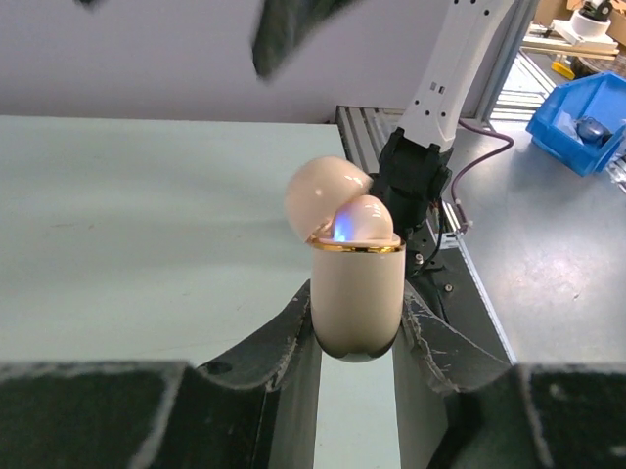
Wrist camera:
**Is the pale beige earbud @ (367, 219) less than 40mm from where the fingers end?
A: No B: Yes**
A: No

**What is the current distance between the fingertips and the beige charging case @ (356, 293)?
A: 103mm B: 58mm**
B: 58mm

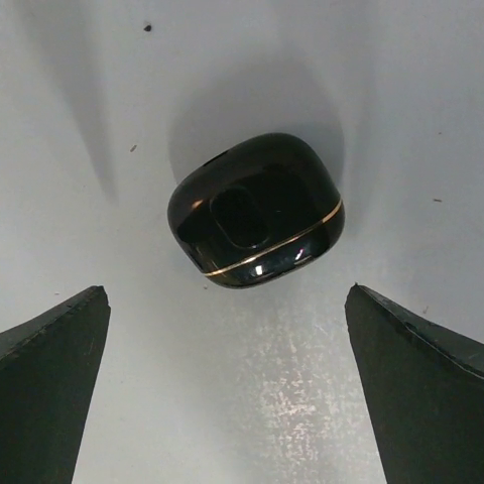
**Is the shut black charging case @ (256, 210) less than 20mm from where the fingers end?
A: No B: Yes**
A: No

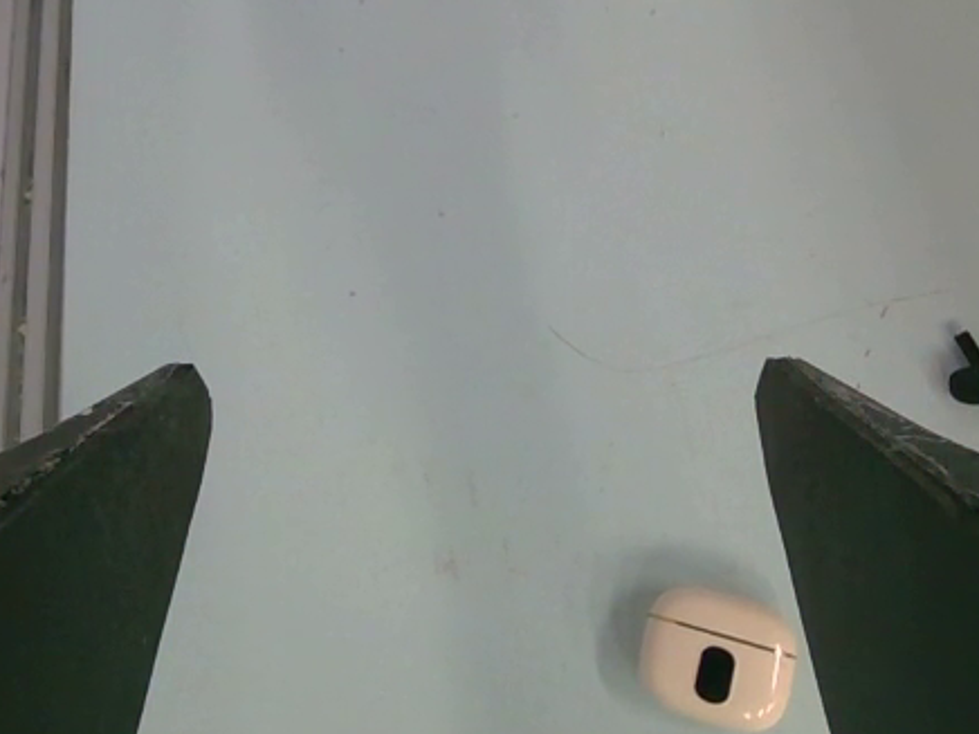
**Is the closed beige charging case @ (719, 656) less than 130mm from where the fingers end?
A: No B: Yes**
A: No

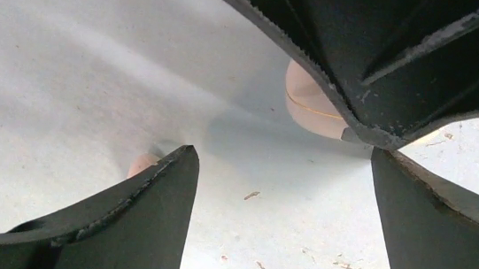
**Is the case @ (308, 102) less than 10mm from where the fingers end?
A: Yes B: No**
B: No

